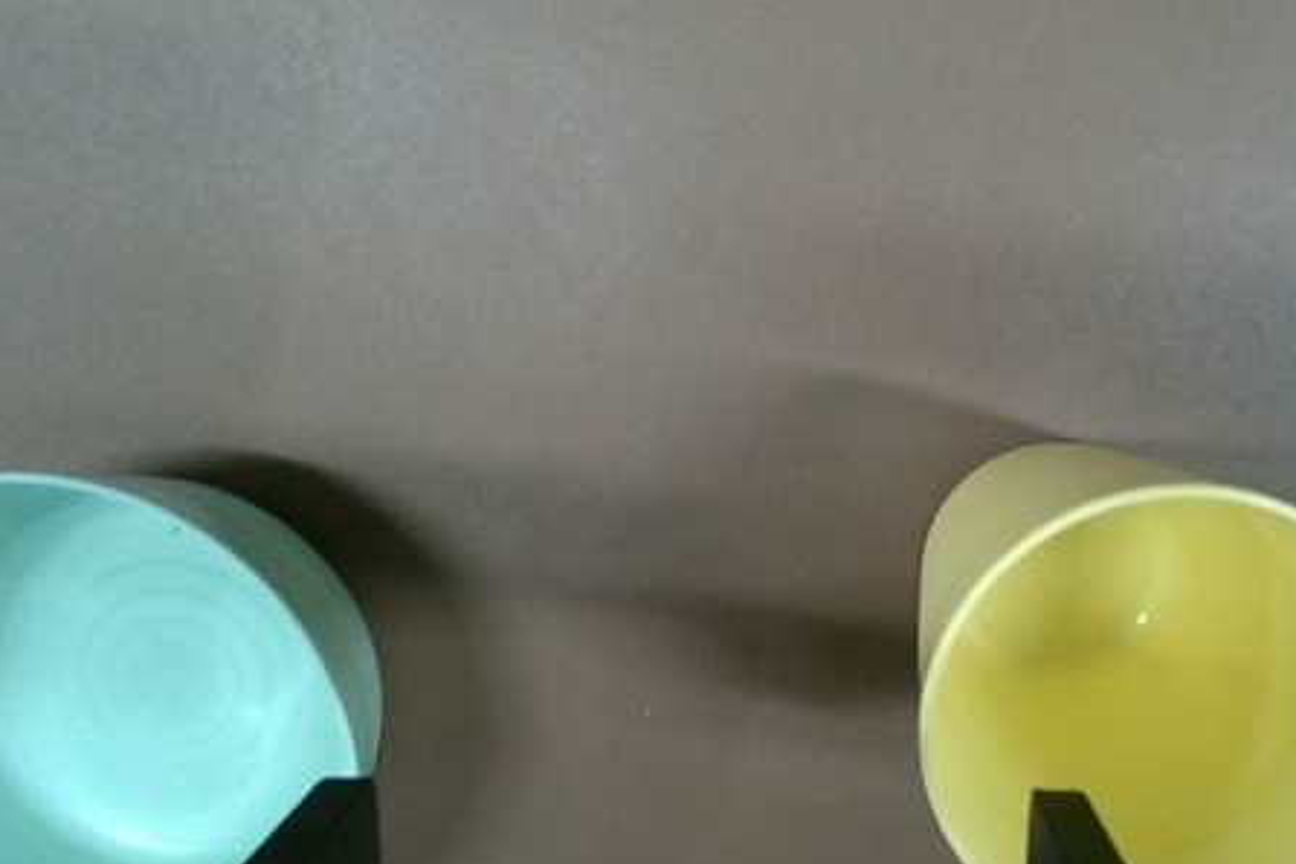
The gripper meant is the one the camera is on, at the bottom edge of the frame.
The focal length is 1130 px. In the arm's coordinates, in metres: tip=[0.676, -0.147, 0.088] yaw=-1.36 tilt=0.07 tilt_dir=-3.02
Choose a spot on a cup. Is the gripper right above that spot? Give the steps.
Cup: pixel (1169, 688)
Where the gripper would land: (731, 640)
Offset right in the picture ≈ 0.093 m
Offset up in the picture ≈ -0.005 m
Picture right, in the arm's axes = (cos(yaw), sin(yaw)) = (cos(-1.36), sin(-1.36)) = (0.209, -0.978)
Picture up, in the arm's axes = (-sin(yaw), cos(yaw)) = (0.978, 0.209)
Move = offset right * picture right + offset up * picture up = 0.093 * (0.209, -0.978) + (-0.005) * (0.978, 0.209) = (0.015, -0.092) m
New position = tip + move = (0.676, -0.147) + (0.015, -0.092) = (0.691, -0.239) m
Length of the move = sqrt(0.015^2 + (-0.092)^2) = 0.093 m
Lined up (within 0.02 m)? 0.093 >= 0.02, so no
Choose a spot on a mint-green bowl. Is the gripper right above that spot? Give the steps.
Mint-green bowl: pixel (73, 705)
Where the gripper would land: (731, 640)
Offset right in the picture ≈ -0.153 m
Offset up in the picture ≈ -0.013 m
Picture right, in the arm's axes = (cos(yaw), sin(yaw)) = (cos(-1.36), sin(-1.36)) = (0.209, -0.978)
Picture up, in the arm's axes = (-sin(yaw), cos(yaw)) = (0.978, 0.209)
Move = offset right * picture right + offset up * picture up = -0.153 * (0.209, -0.978) + (-0.013) * (0.978, 0.209) = (-0.045, 0.147) m
New position = tip + move = (0.676, -0.147) + (-0.045, 0.147) = (0.631, 0.000) m
Length of the move = sqrt((-0.045)^2 + 0.147^2) = 0.154 m
Lined up (within 0.02 m)? 0.154 >= 0.02, so no
